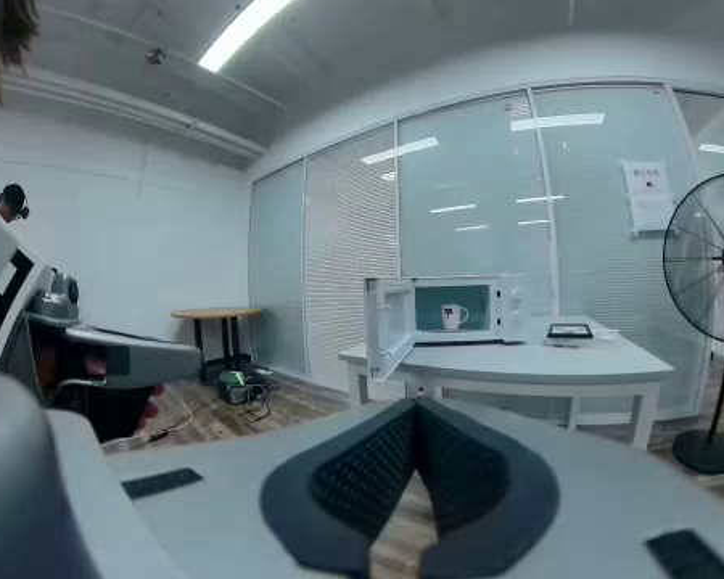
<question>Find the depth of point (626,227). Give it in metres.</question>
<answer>Approx. 0.888 m.</answer>
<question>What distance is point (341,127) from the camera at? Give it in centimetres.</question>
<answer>Approx. 214.1 cm.</answer>
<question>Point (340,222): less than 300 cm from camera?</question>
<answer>Yes.</answer>
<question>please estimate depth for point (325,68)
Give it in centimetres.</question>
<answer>Approx. 229.9 cm.</answer>
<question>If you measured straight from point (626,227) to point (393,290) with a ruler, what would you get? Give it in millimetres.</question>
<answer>Approx. 1526 mm.</answer>
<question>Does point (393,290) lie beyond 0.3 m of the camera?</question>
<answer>Yes.</answer>
